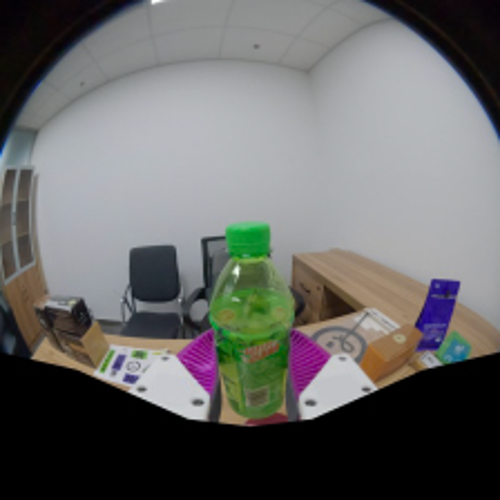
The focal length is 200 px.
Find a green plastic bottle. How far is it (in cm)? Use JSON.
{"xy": [251, 313], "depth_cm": 9.6}
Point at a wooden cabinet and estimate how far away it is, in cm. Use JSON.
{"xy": [358, 284], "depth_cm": 74.6}
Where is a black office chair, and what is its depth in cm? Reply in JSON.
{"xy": [152, 286], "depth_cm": 118.7}
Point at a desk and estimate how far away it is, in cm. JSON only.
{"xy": [161, 344], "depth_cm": 42.5}
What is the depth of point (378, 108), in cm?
74.6
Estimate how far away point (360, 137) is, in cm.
100.9
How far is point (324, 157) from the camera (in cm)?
151.7
